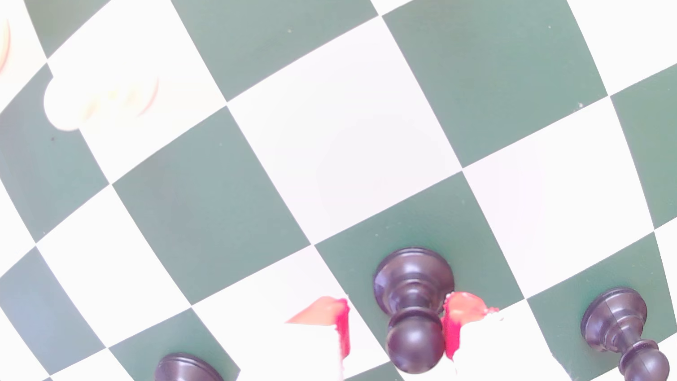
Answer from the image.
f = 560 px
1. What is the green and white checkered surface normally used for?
It is normally used as a board for playing chess.
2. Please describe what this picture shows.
A gripper with reddish fingertips is positioned around a dark pawn on a green and white chessboard, with other dark and pale pieces nearby.
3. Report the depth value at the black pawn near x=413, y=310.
About 10.8 centimeters.
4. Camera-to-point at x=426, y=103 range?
Around 11.3 centimeters.
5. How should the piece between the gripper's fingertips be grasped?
Gently, without tipping it over
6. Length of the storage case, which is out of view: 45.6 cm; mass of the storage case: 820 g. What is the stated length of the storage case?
45.6 cm
